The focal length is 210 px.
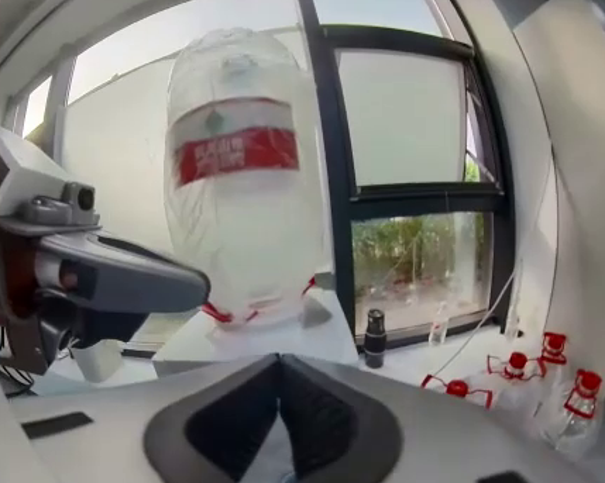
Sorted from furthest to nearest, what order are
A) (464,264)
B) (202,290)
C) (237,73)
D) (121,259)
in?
1. (464,264)
2. (237,73)
3. (202,290)
4. (121,259)

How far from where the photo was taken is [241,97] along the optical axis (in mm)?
238

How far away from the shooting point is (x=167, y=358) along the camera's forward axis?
0.244m

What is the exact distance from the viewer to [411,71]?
0.886 meters

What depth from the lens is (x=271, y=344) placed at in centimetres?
27.1

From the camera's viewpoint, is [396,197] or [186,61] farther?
[396,197]

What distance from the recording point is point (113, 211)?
0.879m

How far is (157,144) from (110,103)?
1.605 feet

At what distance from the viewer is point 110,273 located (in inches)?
3.38

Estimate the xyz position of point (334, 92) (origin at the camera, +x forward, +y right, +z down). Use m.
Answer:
(0.776, 0.142, -0.612)

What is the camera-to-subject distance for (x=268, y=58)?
25.1 cm

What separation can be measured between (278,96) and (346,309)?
0.824 m

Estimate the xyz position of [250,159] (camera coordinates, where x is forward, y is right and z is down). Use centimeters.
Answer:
(24.7, -6.3, -10.1)

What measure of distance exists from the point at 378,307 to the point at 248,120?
3.505 feet

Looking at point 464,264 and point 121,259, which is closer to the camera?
point 121,259

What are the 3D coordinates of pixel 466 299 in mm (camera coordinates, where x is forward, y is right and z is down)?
(1135, 1019, 348)

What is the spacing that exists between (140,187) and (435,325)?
5.141ft

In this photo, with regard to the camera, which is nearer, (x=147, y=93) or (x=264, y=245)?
(x=264, y=245)

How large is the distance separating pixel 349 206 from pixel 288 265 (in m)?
0.615

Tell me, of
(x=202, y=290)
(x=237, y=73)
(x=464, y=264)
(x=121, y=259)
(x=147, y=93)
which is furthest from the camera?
(x=464, y=264)

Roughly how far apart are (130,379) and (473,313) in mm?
1841

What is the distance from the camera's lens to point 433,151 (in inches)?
37.65

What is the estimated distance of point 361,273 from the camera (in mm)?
1041
